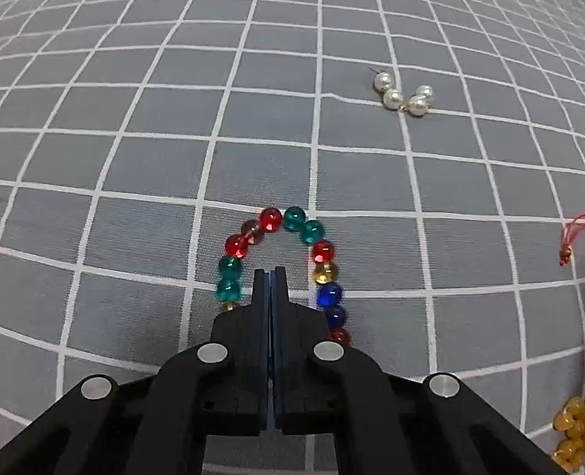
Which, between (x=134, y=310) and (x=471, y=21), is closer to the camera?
(x=134, y=310)

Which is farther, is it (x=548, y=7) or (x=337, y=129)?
(x=548, y=7)

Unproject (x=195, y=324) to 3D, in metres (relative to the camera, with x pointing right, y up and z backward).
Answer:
(-0.037, -0.034, -0.137)

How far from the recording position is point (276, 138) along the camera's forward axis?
0.579 ft

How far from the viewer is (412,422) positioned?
6.8cm

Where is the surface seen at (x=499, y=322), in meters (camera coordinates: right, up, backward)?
(0.095, -0.041, -0.147)

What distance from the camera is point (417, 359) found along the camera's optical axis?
13.9 centimetres

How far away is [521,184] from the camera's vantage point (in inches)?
7.12

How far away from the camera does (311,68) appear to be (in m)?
0.203

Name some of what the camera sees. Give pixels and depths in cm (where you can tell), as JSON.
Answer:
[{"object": "amber beads", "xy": [573, 439]}, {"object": "bed", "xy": [210, 42], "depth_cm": 20.7}, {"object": "glass bead bracelet", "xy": [279, 263]}]

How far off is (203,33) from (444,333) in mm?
224

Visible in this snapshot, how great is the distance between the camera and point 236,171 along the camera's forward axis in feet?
0.546

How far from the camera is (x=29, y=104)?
0.171 meters

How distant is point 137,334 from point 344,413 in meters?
0.097

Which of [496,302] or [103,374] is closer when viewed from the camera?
[103,374]

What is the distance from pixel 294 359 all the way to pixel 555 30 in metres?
0.450

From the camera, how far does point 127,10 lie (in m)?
0.220

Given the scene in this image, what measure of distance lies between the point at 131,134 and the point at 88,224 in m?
0.053
